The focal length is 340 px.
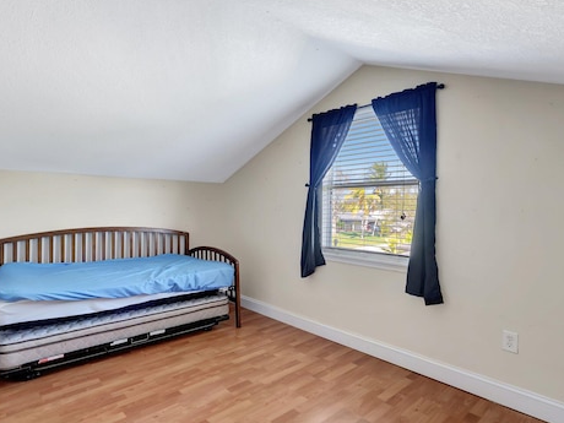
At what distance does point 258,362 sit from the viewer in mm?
2547

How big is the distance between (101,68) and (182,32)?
0.56 meters

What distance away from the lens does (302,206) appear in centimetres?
333

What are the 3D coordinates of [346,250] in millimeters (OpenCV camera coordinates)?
(569, 353, 3049)

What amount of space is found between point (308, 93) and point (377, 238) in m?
1.39

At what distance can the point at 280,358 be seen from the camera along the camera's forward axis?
104 inches

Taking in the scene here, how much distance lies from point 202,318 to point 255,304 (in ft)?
3.04

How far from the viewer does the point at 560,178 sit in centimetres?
196

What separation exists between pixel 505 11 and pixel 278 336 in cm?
275

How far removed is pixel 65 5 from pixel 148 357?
2348mm

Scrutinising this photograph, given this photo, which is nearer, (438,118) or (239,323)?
(438,118)

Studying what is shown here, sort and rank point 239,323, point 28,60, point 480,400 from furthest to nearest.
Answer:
point 239,323, point 480,400, point 28,60

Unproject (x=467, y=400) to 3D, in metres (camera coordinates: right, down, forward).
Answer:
(1.15, 1.18, 2.15)

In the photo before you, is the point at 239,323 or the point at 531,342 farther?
the point at 239,323

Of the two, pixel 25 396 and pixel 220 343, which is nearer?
pixel 25 396

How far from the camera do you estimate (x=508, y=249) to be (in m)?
2.13

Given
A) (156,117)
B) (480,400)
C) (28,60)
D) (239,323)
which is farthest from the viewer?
(239,323)

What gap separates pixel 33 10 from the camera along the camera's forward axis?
1.56m

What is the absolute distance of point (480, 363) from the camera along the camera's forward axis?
2223mm

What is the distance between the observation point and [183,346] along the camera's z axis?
2.77 metres

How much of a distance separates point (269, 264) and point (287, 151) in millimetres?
1230

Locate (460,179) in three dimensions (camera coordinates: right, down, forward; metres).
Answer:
(1.19, -0.21, 2.33)

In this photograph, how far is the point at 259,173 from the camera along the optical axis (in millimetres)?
3795
